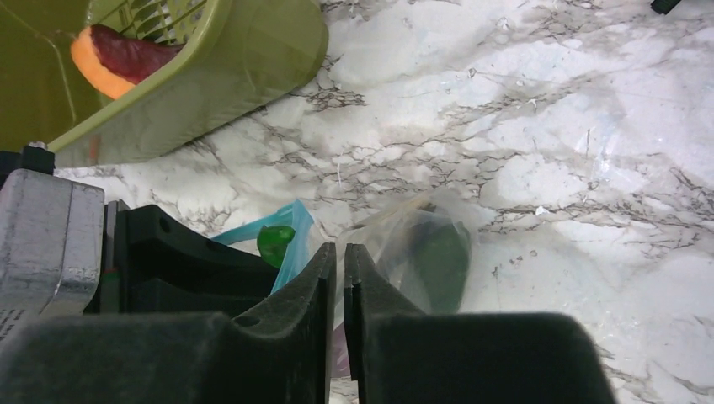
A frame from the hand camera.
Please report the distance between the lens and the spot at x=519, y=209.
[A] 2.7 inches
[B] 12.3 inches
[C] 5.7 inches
[B] 12.3 inches

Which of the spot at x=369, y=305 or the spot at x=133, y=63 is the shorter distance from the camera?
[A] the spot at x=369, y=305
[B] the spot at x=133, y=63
[A] the spot at x=369, y=305

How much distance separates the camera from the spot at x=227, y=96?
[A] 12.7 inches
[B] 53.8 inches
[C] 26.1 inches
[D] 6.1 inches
[A] 12.7 inches

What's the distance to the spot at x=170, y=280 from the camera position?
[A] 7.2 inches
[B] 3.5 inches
[A] 7.2 inches

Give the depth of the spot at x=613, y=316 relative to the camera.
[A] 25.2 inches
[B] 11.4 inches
[B] 11.4 inches

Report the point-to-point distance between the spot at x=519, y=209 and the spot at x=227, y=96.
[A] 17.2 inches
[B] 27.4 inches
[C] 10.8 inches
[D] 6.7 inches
[C] 10.8 inches

